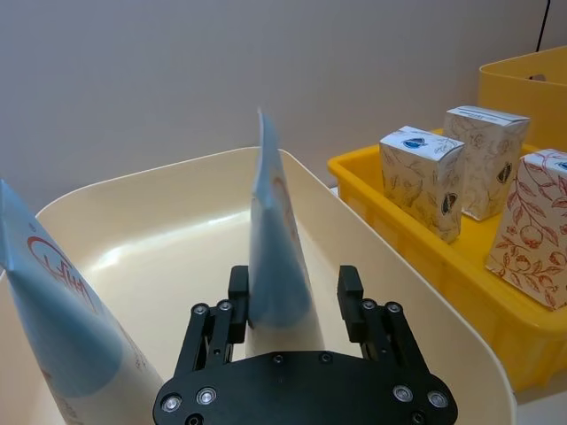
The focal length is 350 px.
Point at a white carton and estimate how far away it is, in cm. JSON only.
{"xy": [422, 161], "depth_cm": 27.1}
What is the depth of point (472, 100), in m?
0.467
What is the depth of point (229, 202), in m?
0.402
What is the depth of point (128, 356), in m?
0.135
